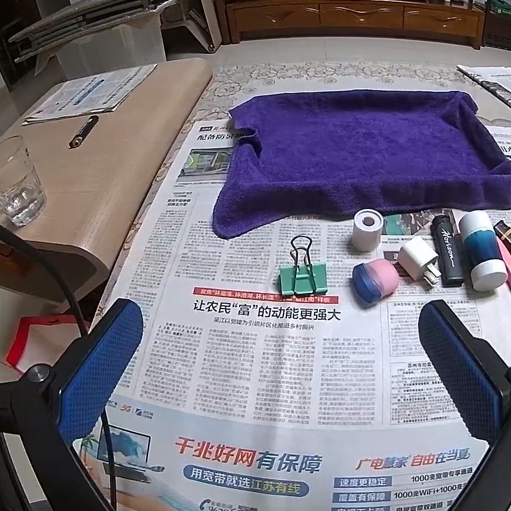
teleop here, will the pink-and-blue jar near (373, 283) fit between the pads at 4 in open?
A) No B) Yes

B

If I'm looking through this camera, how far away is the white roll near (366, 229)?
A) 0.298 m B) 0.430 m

A

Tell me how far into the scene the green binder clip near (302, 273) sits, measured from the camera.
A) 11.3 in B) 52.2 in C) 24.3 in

A

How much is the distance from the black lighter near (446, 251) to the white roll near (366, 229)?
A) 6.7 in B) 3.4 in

B

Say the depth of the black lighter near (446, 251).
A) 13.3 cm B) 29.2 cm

B

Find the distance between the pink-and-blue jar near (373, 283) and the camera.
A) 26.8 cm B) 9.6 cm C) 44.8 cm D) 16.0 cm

A

